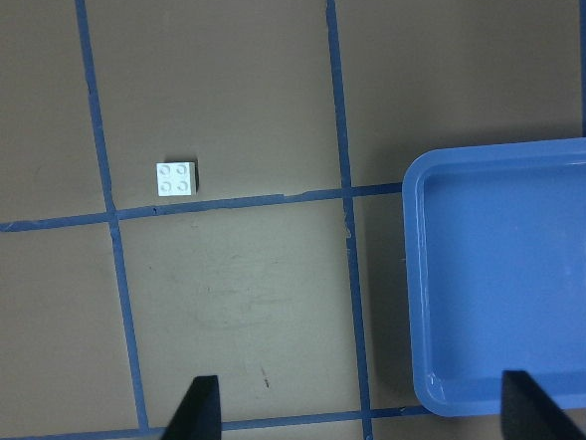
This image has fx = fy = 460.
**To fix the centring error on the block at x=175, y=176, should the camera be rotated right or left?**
left

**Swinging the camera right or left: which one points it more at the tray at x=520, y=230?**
right

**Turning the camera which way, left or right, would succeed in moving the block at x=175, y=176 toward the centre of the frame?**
left

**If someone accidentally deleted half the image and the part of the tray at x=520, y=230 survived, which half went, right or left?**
left

